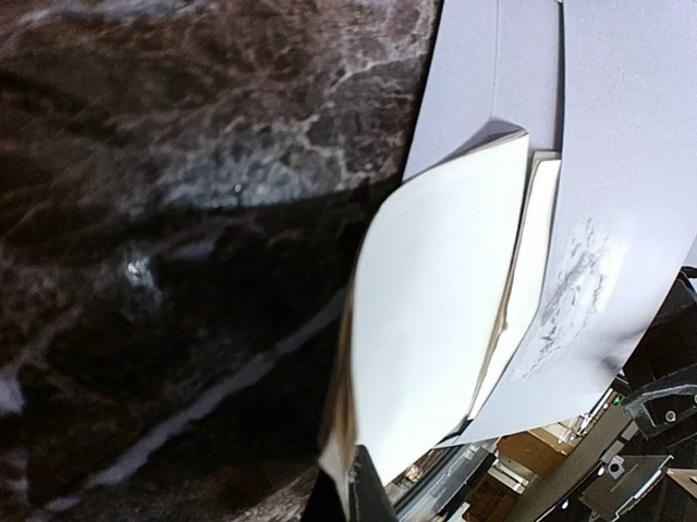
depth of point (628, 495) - 519 mm
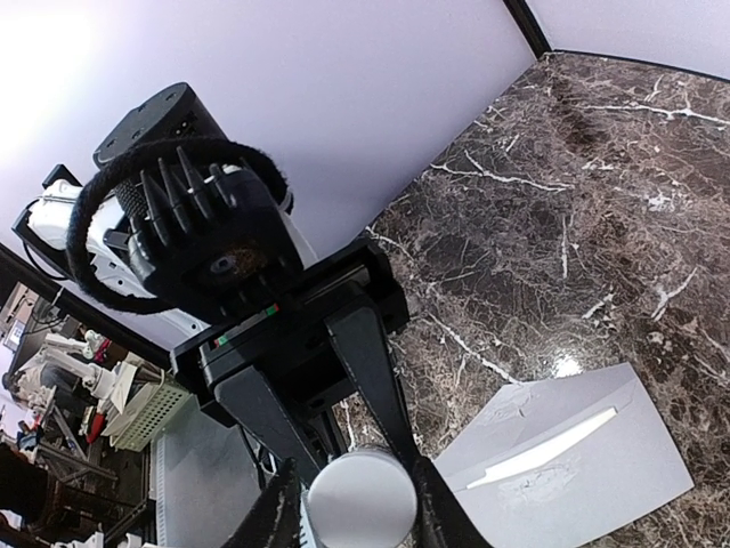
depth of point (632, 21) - 409 mm
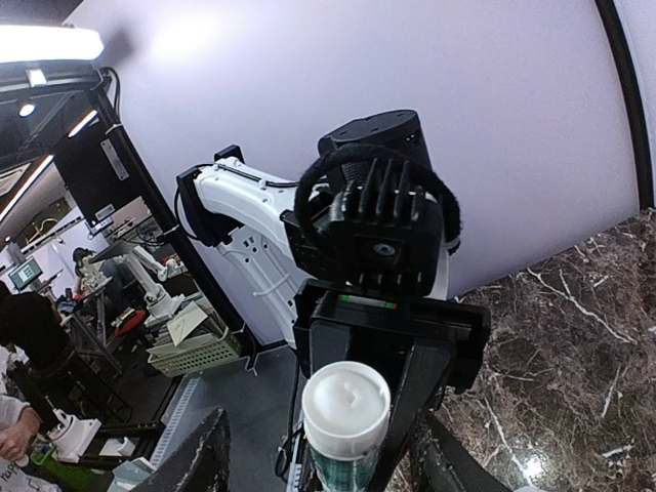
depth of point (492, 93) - 540 mm
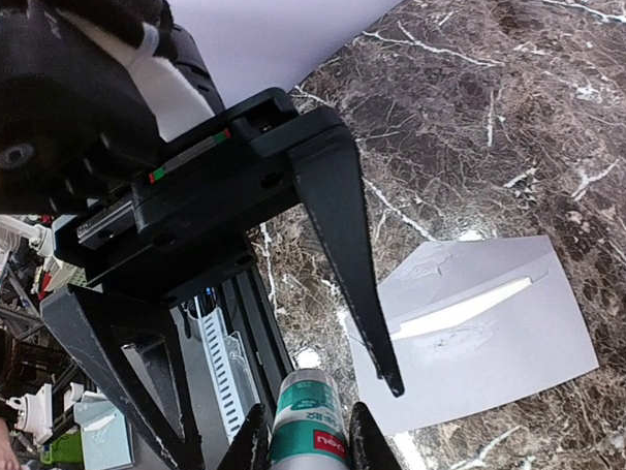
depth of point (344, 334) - 361 mm
